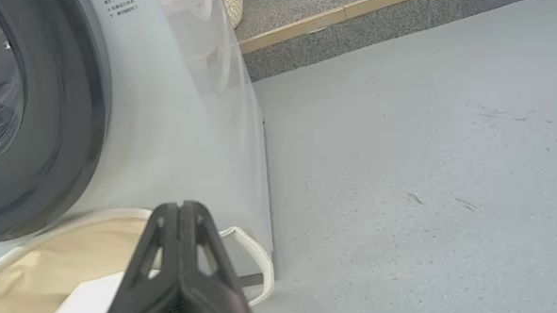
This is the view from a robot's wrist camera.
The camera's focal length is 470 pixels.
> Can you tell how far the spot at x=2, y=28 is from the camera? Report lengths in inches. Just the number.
16.5
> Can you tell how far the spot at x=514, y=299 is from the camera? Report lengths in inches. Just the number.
24.1
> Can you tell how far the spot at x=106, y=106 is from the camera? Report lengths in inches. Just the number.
18.1
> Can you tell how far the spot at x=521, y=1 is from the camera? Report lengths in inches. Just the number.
45.6
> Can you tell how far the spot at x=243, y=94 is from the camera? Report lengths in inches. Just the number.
32.1
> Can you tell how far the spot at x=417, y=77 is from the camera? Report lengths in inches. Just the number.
40.9
